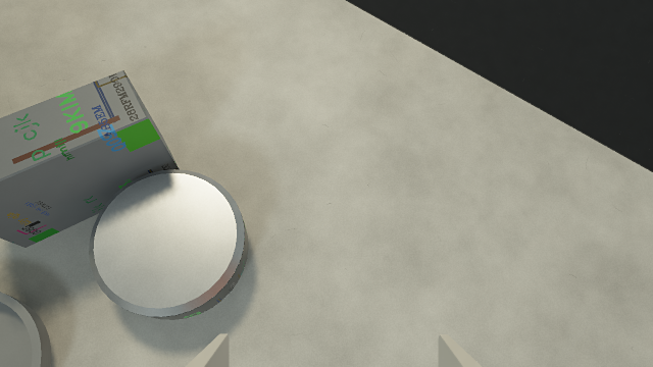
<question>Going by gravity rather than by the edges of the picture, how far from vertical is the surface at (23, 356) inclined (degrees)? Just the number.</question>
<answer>90</answer>
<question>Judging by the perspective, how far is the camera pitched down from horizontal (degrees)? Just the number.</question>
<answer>68</answer>
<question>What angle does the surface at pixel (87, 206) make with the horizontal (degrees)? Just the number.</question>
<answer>90</answer>
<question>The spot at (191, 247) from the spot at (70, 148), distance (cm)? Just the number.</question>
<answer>7.8</answer>
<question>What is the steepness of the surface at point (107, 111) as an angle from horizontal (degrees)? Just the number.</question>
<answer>0</answer>
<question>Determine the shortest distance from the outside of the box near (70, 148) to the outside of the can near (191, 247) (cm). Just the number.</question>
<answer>0.4</answer>
